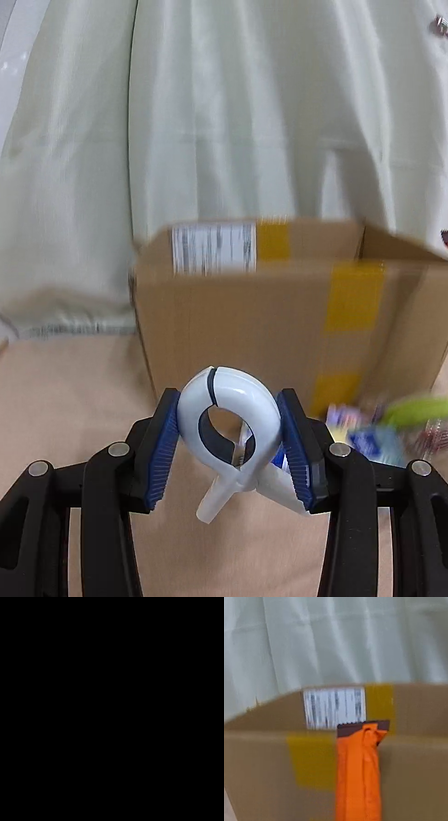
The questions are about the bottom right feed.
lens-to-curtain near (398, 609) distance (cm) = 43
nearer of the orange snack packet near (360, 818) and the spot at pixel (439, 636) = orange snack packet near (360, 818)
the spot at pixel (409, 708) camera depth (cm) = 43
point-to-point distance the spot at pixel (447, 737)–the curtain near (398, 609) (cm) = 25
